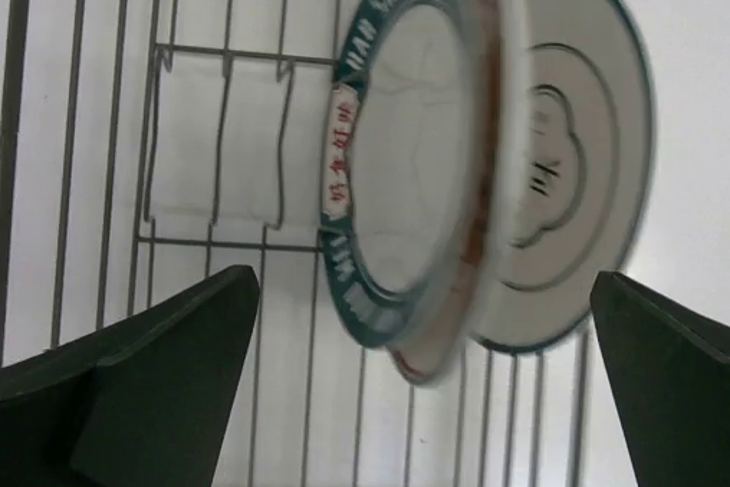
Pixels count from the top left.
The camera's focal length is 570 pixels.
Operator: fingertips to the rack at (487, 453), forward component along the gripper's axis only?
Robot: That'd be 34 millimeters.
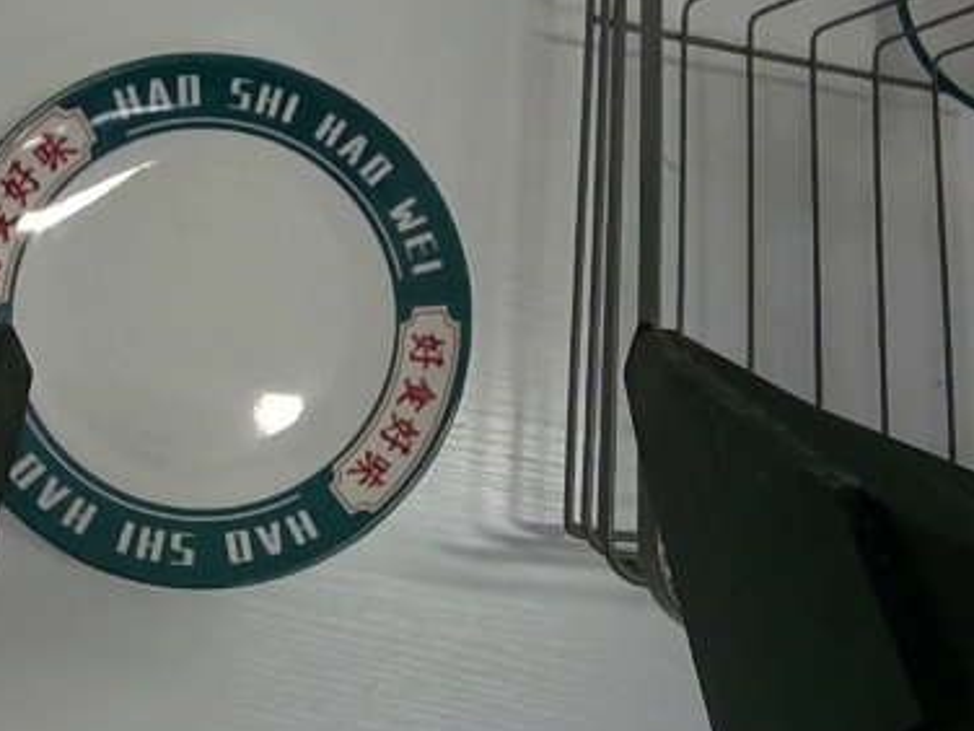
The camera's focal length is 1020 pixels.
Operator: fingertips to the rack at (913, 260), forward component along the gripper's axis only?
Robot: That'd be 180 millimeters.
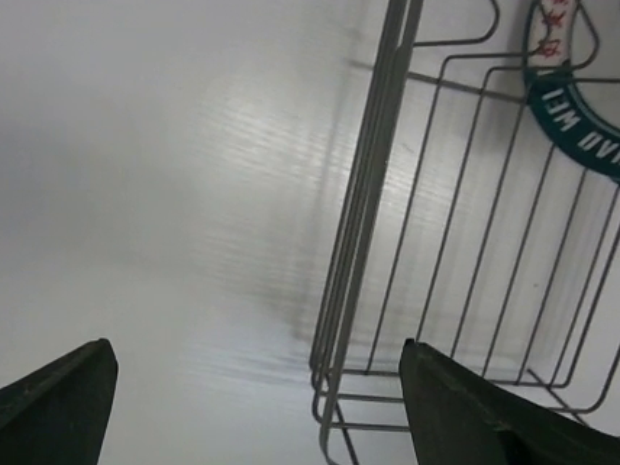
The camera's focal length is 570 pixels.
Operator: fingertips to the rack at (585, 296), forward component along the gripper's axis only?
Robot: That'd be 183 millimeters.
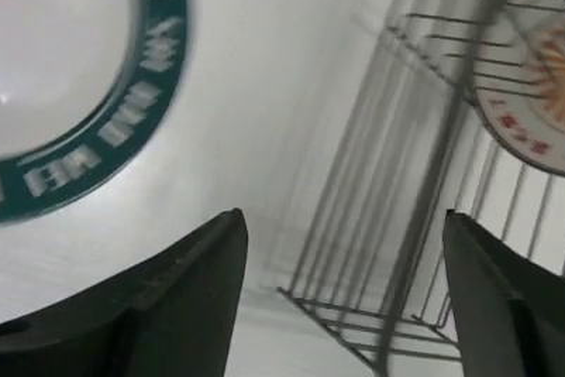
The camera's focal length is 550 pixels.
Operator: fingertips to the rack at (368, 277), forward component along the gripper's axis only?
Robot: That'd be 121 millimeters.
